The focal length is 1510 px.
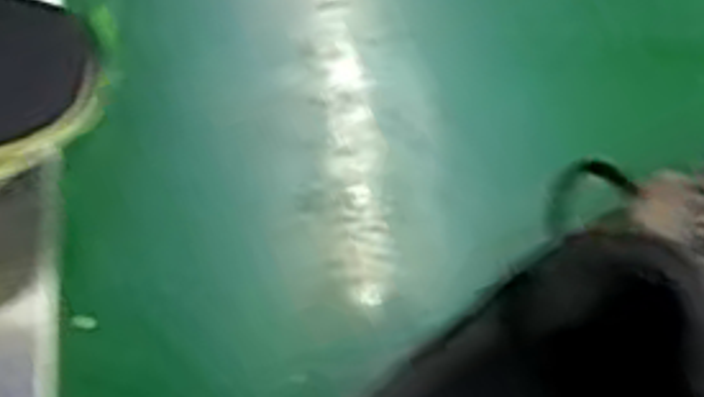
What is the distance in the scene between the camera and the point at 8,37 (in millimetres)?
638

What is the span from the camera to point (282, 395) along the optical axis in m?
0.63

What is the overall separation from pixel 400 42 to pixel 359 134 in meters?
0.08

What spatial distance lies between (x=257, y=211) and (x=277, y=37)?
0.306ft

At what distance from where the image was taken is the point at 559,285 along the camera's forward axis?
0.52 metres

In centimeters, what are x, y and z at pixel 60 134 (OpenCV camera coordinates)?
(-11.4, -2.5, 58.5)

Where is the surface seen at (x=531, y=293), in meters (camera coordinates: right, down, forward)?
(0.060, 0.032, 0.526)

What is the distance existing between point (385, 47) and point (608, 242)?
26.7 cm

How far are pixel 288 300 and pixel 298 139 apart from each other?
0.262ft

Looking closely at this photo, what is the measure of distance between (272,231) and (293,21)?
0.377ft

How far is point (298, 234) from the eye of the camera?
0.67m

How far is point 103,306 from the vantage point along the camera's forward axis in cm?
64.6

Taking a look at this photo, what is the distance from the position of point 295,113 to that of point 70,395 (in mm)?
169

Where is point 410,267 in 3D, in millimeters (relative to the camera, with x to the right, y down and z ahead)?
(25, 30, 671)

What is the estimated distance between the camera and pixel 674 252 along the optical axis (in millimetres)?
504

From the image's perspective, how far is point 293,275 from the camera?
666 millimetres

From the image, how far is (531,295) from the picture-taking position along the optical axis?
0.53 m

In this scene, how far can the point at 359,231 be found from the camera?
0.68 metres
